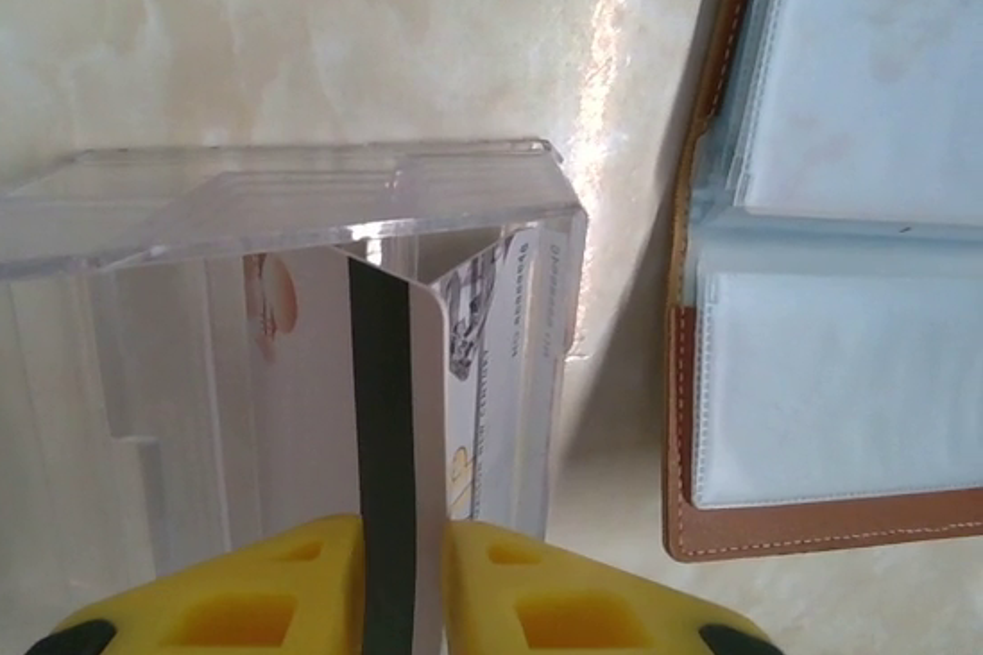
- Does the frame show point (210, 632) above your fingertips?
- No.
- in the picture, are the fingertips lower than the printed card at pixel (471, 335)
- Yes.
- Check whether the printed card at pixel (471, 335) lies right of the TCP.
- Yes
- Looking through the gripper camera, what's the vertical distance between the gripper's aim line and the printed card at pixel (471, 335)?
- Target offset 0.5 inches up.
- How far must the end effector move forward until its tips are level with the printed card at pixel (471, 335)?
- 1.4 inches from the fingertips.
